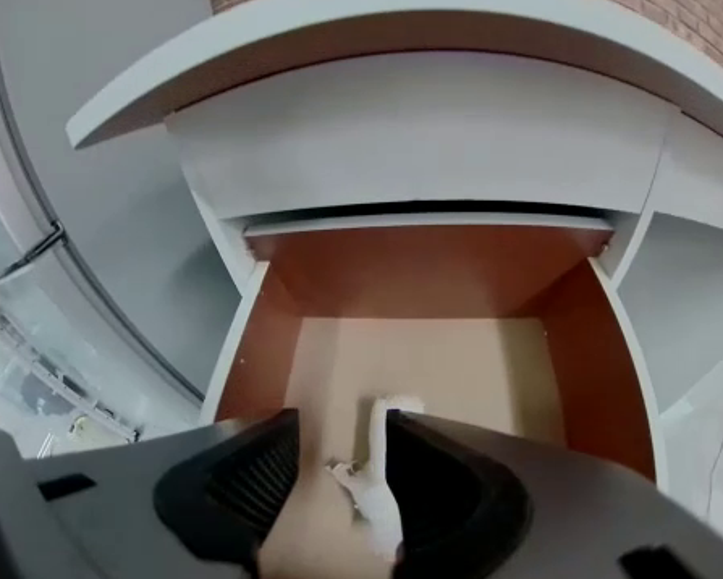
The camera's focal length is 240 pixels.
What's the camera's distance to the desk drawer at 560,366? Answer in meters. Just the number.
0.196
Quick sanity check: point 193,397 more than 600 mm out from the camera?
No.
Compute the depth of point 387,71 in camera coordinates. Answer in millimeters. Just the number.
90
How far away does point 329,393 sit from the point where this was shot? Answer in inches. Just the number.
9.1
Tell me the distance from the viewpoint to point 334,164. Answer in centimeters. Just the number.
12.5
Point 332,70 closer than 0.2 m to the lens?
Yes.
